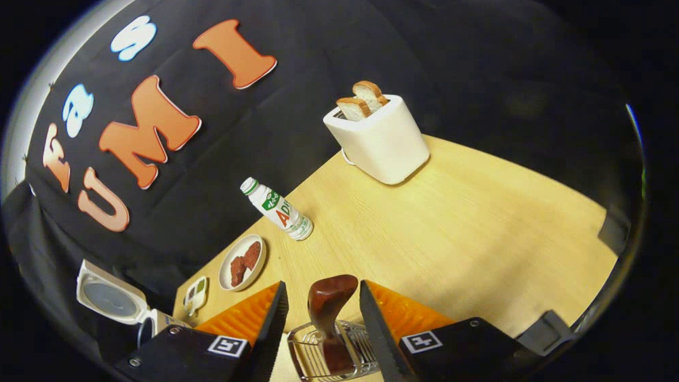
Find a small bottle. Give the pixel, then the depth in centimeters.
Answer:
[279, 208], 43.1 centimeters

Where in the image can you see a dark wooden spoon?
(330, 303)

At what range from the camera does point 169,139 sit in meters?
0.531

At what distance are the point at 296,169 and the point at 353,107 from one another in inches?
17.48

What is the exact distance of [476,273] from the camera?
21.7cm

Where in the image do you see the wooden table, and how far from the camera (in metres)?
[479,232], 0.257 metres

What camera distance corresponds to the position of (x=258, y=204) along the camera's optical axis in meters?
0.416

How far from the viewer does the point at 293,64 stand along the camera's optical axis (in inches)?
22.69

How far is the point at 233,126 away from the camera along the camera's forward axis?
605 millimetres

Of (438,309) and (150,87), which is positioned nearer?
(438,309)

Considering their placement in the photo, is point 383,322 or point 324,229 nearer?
point 383,322

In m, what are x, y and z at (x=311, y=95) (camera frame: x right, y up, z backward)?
(-0.087, 0.359, -0.650)

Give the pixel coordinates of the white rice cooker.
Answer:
[106, 296]

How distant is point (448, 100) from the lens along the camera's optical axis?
2.302 feet

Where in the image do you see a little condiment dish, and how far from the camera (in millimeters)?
(196, 293), 554 millimeters

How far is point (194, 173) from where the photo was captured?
620mm

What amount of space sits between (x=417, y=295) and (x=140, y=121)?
2.945ft

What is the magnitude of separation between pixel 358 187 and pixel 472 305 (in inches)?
15.03

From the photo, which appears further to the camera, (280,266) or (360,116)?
(280,266)

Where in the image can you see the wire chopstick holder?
(356, 352)

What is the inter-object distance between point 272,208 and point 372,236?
20.7 cm

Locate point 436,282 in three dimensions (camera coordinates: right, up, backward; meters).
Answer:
(0.132, -0.137, -0.246)

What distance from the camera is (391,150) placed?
1.200ft
